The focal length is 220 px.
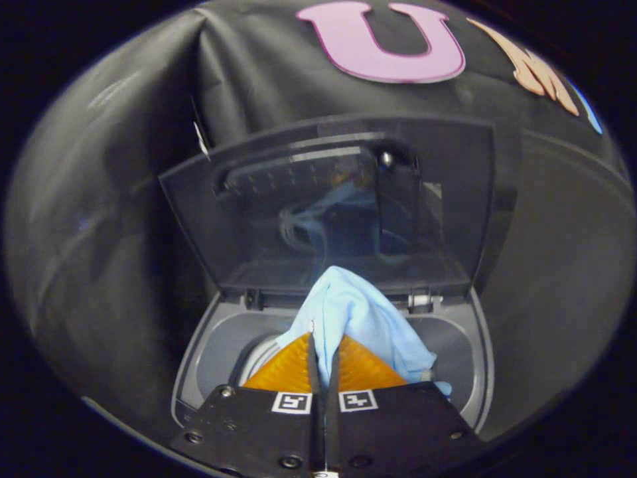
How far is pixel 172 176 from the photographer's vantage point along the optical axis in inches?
8.87

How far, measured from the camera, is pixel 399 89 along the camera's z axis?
27.0cm

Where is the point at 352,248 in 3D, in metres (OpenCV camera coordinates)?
(0.039, 0.013, 0.249)

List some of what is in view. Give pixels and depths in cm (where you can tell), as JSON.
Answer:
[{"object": "washing machine", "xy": [481, 372], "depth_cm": 13.1}, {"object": "light blue cloth", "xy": [361, 318]}]

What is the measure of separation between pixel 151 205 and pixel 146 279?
13.0 cm

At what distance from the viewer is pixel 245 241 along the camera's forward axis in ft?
0.887

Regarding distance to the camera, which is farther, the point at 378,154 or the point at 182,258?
the point at 182,258

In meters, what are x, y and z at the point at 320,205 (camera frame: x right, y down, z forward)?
(0.002, -0.040, 0.222)

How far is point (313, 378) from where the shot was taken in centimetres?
8.4

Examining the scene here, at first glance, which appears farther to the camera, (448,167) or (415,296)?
(415,296)

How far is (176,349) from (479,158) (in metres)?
0.527

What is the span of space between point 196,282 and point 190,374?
0.650ft

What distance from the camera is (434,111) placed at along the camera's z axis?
0.919 ft

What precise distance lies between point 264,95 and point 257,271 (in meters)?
0.359

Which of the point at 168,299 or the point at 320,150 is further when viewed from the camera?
the point at 168,299

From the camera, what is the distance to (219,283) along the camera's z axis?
1.071ft

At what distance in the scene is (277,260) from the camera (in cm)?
28.4

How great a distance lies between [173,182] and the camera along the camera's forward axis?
0.755 feet
